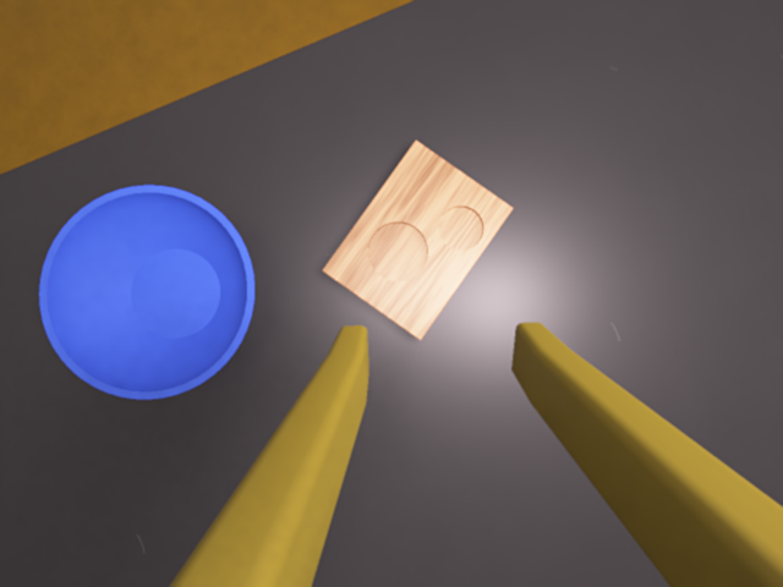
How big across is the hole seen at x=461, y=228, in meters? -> 0.030m
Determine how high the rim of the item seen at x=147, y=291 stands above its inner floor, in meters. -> 0.032m
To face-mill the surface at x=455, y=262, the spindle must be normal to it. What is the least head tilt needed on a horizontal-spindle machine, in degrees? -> 90 degrees
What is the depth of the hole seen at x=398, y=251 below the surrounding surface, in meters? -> 0.004m
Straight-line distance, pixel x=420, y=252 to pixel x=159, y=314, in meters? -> 0.186m
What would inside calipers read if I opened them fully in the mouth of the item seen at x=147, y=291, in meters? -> 0.123m
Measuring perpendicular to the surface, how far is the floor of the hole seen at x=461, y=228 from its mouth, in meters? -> 0.003m
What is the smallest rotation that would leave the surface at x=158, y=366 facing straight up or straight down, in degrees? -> 43 degrees
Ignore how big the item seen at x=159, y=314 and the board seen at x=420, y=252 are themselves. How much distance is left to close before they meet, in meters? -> 0.044m
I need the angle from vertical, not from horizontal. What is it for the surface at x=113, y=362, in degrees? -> 42 degrees
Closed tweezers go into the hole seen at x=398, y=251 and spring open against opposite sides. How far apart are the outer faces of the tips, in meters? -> 0.041m
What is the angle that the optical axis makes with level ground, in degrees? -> 88 degrees
